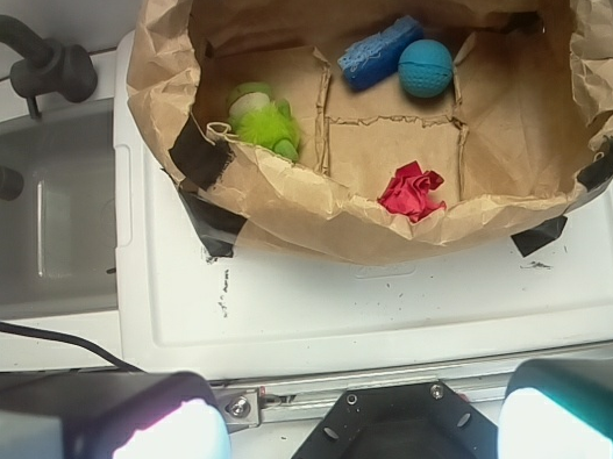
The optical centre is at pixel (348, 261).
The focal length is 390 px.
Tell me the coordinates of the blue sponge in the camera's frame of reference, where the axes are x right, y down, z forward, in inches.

(1.0, -6.2, 11.0)

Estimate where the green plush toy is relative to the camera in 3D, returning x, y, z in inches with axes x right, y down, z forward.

(-2.3, -3.9, 10.6)

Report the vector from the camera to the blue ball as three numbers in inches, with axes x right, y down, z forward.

(2.2, -5.3, 10.4)

